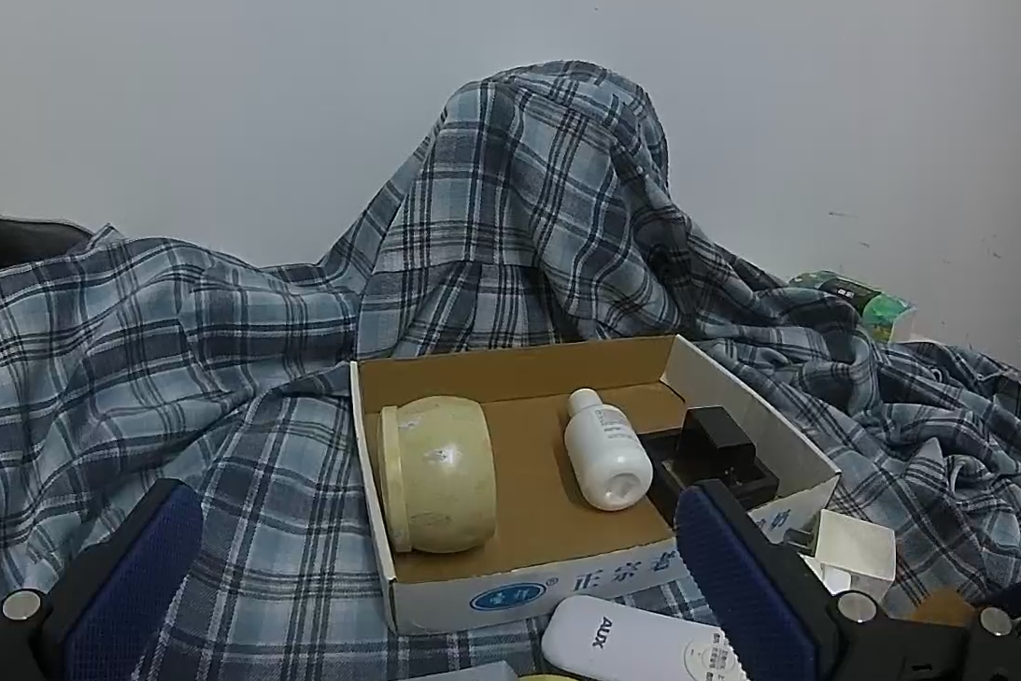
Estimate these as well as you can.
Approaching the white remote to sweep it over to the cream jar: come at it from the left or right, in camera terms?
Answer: right
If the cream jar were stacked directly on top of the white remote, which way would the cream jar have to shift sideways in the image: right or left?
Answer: right
